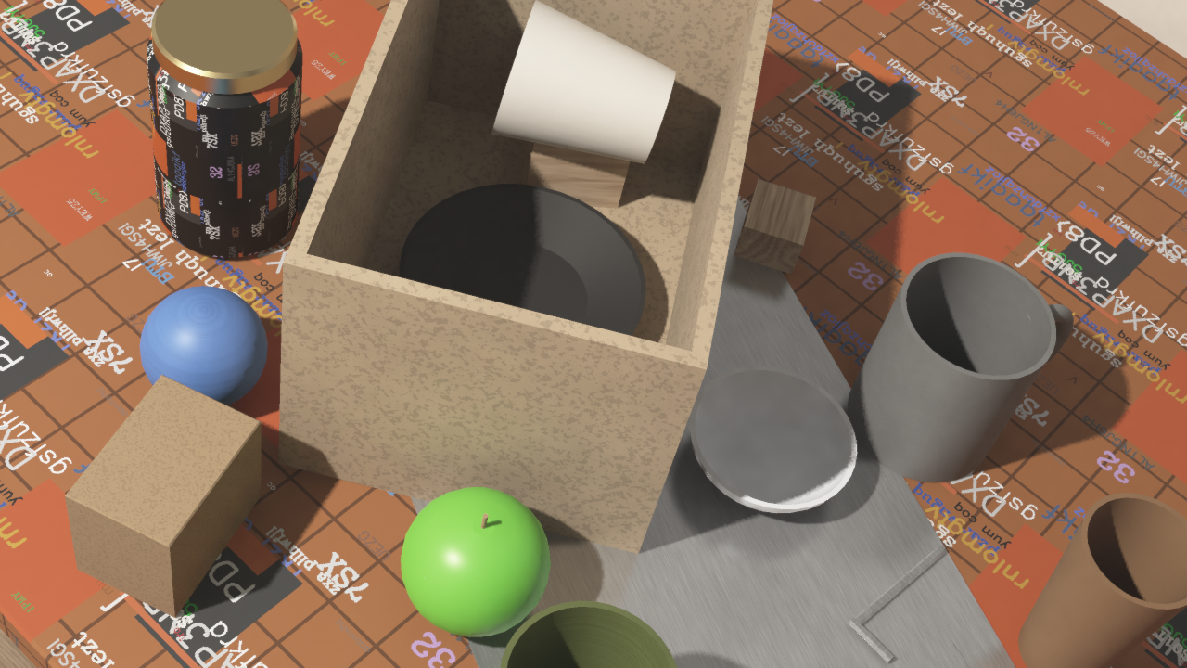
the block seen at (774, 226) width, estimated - 39 mm
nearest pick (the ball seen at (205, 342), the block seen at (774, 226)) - the ball
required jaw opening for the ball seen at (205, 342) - 64 mm
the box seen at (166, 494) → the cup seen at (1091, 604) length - 453 mm
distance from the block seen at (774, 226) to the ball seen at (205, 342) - 359 mm
